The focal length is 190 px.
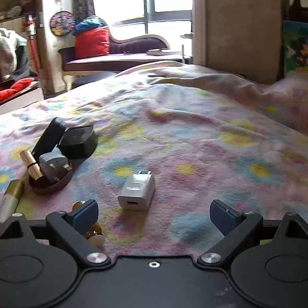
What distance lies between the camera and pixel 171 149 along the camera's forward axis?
11.67 inches

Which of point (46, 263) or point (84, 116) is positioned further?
point (84, 116)

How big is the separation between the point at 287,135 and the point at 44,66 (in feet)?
8.851

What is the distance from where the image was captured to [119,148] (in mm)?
322

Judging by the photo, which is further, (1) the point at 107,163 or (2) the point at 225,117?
(2) the point at 225,117

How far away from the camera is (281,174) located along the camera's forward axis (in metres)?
0.221

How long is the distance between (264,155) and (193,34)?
0.770 meters

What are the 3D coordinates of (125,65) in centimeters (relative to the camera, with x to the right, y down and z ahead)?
(-23.8, -73.2, 149.8)

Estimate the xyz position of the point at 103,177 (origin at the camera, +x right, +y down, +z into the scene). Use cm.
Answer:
(-6.9, 3.2, 26.1)

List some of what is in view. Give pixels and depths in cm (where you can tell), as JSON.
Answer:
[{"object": "white charger", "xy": [137, 191], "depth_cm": 20.7}, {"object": "amber bottle", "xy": [92, 230]}]

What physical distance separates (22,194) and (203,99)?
45.3cm

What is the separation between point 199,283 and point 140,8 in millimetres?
2457

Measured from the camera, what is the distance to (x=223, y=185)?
22.0 cm

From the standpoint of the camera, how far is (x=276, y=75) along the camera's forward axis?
635 mm

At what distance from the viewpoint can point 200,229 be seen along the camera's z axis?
176 millimetres

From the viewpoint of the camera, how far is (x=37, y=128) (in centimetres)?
42.5

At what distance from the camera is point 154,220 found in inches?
7.70

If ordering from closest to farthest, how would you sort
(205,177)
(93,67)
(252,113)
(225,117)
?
(205,177)
(225,117)
(252,113)
(93,67)
